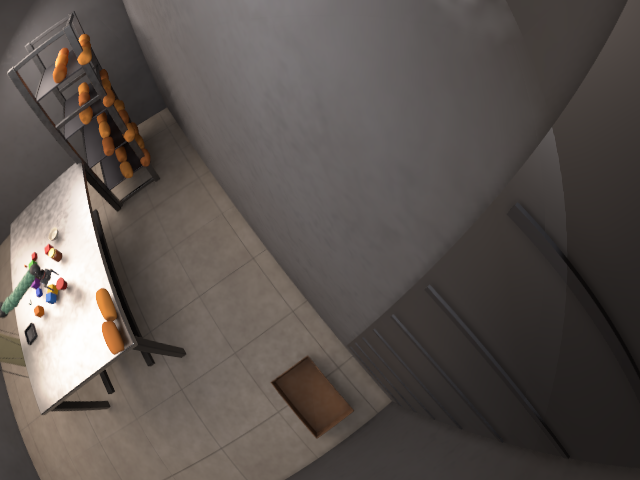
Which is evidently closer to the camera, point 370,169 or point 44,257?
point 370,169

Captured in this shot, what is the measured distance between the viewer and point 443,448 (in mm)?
844

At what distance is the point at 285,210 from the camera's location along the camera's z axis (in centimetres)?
116.2

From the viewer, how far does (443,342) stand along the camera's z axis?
59.0 cm

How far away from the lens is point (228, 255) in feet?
8.32

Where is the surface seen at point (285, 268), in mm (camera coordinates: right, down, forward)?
(-276, 228, 2274)

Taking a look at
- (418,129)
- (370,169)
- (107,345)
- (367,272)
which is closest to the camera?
(418,129)

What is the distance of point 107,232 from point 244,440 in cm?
259.6

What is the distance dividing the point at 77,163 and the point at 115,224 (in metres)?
0.89

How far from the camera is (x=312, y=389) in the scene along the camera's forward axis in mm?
2037

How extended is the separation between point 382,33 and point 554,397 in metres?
0.61

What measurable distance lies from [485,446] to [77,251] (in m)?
2.62

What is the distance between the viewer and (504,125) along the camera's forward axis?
230 millimetres

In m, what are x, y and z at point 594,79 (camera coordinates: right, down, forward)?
(0.198, -0.116, 0.114)

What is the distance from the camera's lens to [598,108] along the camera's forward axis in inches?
4.90

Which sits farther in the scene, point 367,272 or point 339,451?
point 339,451

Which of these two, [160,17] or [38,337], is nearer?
[160,17]

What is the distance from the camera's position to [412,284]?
61.0 centimetres

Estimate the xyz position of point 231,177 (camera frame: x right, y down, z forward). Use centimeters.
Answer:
(-61.0, -43.1, 188.4)

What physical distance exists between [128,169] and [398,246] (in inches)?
118.57

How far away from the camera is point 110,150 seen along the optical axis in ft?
7.05

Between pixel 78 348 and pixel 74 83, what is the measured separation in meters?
3.15

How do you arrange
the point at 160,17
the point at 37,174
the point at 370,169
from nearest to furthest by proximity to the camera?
the point at 370,169 < the point at 160,17 < the point at 37,174
